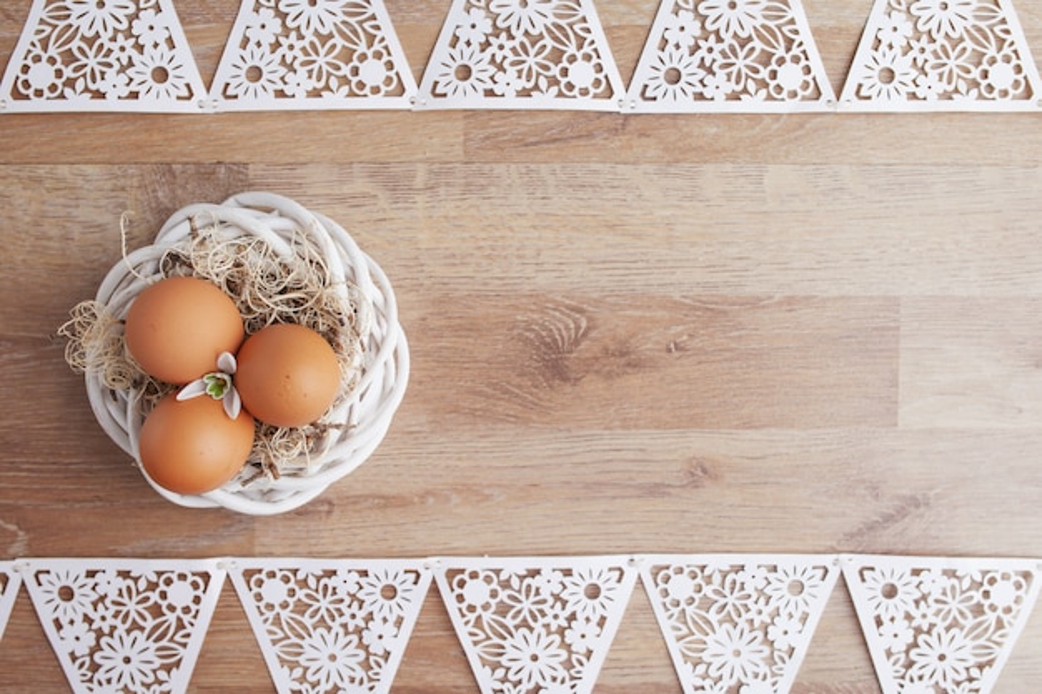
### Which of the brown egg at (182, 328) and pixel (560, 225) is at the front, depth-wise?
the brown egg at (182, 328)

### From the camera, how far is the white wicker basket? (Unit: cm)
68.8 centimetres

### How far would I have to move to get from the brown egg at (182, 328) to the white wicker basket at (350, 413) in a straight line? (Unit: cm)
9.4 centimetres

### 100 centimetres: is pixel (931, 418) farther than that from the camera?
no

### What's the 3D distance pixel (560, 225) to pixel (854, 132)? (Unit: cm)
16.1 centimetres

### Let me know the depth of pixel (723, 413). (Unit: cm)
75.6 centimetres

